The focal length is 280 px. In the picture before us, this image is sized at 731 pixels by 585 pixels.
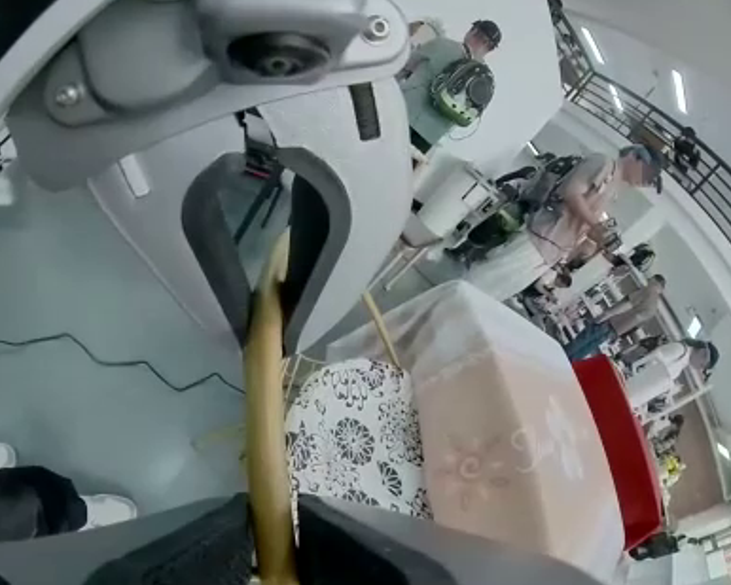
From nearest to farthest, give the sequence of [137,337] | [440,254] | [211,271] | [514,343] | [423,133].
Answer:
[211,271] → [514,343] → [137,337] → [423,133] → [440,254]

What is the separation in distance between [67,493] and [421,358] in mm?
765

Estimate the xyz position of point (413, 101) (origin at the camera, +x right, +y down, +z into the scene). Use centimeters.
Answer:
(38.2, -128.7, 190.7)

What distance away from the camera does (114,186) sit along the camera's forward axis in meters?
0.075

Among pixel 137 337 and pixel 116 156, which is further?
pixel 137 337

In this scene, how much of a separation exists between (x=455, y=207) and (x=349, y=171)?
306.1cm

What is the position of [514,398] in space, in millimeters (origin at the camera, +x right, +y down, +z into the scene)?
(233, 148, 420)

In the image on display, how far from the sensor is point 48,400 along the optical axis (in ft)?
1.299

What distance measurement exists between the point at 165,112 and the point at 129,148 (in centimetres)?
1.7

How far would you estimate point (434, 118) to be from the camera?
6.358 ft

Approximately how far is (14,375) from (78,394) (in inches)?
8.16

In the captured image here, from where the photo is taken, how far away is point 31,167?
5.3cm

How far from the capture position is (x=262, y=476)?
76 mm

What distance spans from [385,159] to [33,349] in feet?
3.185

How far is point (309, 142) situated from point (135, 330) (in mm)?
905

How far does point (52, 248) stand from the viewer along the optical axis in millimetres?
637

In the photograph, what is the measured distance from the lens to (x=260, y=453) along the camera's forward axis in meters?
0.080

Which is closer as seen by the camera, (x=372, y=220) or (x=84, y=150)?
(x=84, y=150)

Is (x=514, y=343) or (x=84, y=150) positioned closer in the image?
(x=84, y=150)

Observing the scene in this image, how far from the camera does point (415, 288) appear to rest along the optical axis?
208.6 cm

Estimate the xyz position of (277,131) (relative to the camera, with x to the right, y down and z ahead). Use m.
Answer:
(-0.025, -0.053, 0.087)

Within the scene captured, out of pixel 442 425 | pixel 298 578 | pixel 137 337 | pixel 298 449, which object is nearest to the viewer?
pixel 298 578

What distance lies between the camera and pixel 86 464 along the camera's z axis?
1.241ft
